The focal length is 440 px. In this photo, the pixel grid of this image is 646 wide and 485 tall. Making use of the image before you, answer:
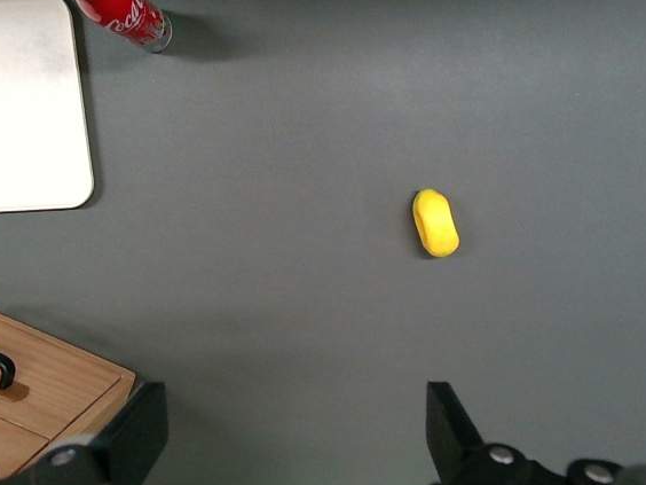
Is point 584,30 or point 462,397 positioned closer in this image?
point 584,30

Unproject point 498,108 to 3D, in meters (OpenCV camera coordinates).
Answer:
(0.220, -0.168, 0.550)

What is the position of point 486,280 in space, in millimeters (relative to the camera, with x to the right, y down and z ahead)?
(216, 50, 585)

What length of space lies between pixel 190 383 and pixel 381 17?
543mm

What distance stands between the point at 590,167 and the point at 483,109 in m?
0.16

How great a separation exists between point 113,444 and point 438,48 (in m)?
0.56

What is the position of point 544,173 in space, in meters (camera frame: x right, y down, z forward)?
(0.282, -0.088, 0.562)

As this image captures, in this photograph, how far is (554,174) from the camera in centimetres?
56.2

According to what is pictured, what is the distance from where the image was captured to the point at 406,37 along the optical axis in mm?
538

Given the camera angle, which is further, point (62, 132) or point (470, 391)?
point (470, 391)

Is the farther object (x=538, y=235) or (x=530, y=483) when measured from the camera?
(x=538, y=235)

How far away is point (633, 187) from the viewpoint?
1.847 ft

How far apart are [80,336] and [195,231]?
223 mm

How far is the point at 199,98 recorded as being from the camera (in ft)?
1.82

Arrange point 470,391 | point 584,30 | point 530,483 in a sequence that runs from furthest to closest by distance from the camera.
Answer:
1. point 470,391
2. point 584,30
3. point 530,483

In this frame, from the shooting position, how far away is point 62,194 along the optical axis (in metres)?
0.57

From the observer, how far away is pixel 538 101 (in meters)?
0.55

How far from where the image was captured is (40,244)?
586 mm

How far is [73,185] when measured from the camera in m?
0.57

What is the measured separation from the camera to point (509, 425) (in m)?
0.62

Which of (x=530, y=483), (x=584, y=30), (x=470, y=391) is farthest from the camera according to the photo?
(x=470, y=391)

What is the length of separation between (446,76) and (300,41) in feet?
0.61

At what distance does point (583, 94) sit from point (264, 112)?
0.40 m
